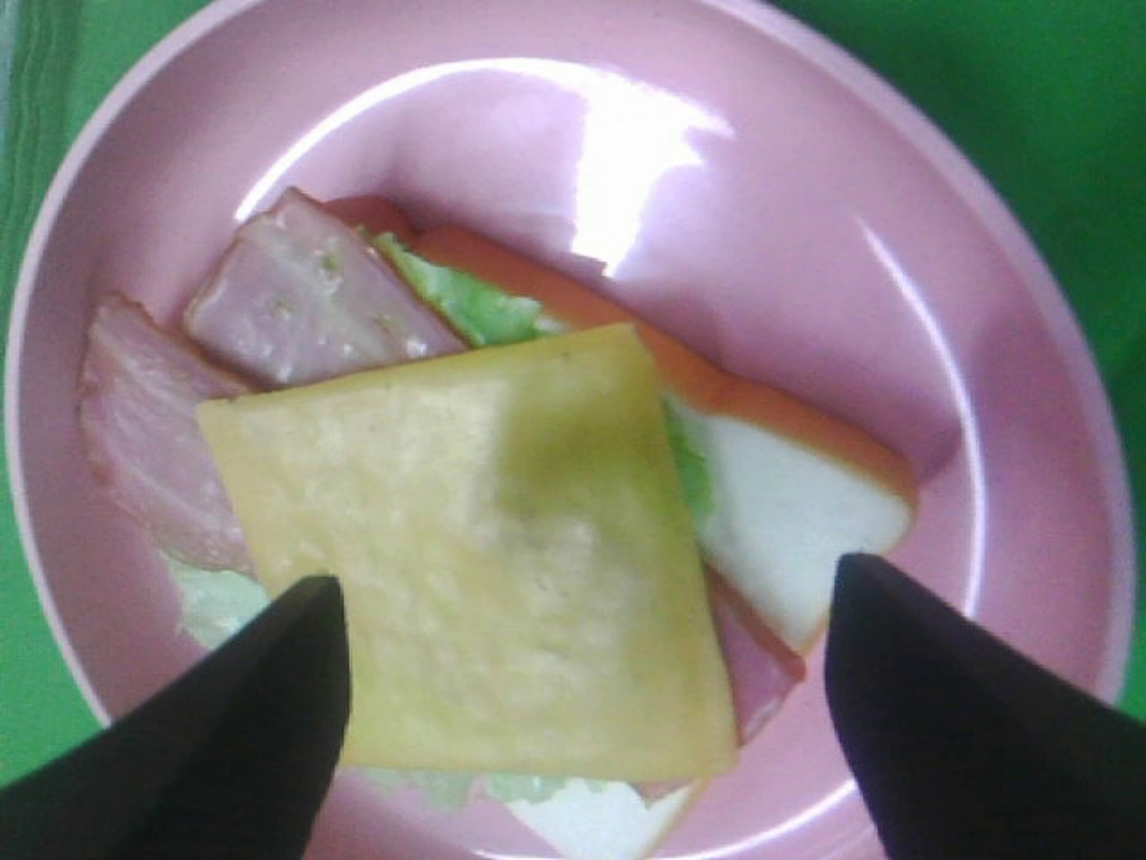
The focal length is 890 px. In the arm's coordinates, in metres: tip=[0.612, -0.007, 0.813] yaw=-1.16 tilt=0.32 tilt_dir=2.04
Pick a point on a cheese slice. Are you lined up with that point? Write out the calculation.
Cheese slice: at (487, 493)
Where the gripper would land: (631, 518)
Error right in the image ≈ -0.026 m
Error up in the image ≈ 0.000 m
Image right, in the arm's axes = (cos(yaw), sin(yaw)) = (cos(-1.16), sin(-1.16)) = (0.399, -0.917)
Image up, in the arm's axes = (-sin(yaw), cos(yaw)) = (0.917, 0.399)
Move = error right × image right + error up × image up = -0.026 × (0.399, -0.917) + 0.000 × (0.917, 0.399) = (-0.010, 0.024) m
Goal = tip + move = (0.612, -0.007) + (-0.010, 0.024) = (0.602, 0.017) m
Distance to move = √((-0.010)² + 0.024²) = 0.026 m
Lined up (within 0.02 m)? 0.026 ≥ 0.02, so no
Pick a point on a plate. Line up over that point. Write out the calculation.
Plate: at (693, 156)
Where the gripper would land: (631, 518)
Error right in the image ≈ 0.001 m
Error up in the image ≈ 0.054 m
Image right, in the arm's axes = (cos(yaw), sin(yaw)) = (cos(-1.16), sin(-1.16)) = (0.399, -0.917)
Image up, in the arm's axes = (-sin(yaw), cos(yaw)) = (0.917, 0.399)
Move = error right × image right + error up × image up = 0.001 × (0.399, -0.917) + 0.054 × (0.917, 0.399) = (0.050, 0.021) m
Goal = tip + move = (0.612, -0.007) + (0.050, 0.021) = (0.662, 0.014) m
Distance to move = √(0.050² + 0.021²) = 0.054 m
Already lined up (within 0.02 m)? 0.054 ≥ 0.02, so no
